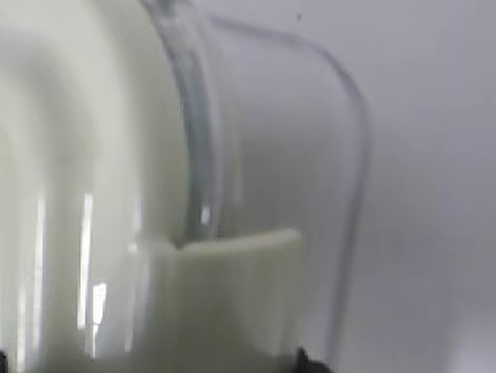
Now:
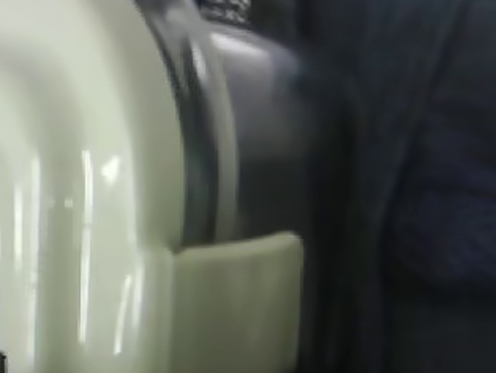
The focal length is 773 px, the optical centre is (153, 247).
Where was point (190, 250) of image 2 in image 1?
moved
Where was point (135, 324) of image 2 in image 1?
moved
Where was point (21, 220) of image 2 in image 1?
moved
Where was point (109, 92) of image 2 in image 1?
moved
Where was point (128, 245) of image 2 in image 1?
moved
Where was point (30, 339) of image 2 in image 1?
moved
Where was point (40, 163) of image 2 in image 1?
moved
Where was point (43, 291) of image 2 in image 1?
moved
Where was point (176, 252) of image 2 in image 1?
moved
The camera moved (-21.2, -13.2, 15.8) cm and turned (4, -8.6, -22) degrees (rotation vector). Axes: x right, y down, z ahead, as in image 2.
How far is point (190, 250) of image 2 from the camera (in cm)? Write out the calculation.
Same point in image 1: it moved, so can't triangulate
Depth ≈ 8.9 cm
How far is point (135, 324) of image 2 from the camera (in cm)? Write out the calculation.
Same point in image 1: it moved, so can't triangulate
Depth ≈ 9.0 cm
